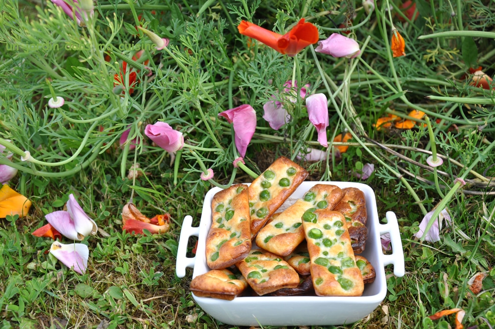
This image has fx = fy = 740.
> Next, the distance between the mini quiche at (292, 222) and the browned pastry crust at (228, 228). (in millimetres) Reply in plain English.
Approximately 52 millimeters.
> So is the pink flower at (319, 115) further from the camera than 1500 millimeters, would you say?
no
> Measure the golden baked pastry at (331, 254) to the dish handle at (395, 244), straight line. (in millimetres) Reply in plain English.
approx 59 millimeters
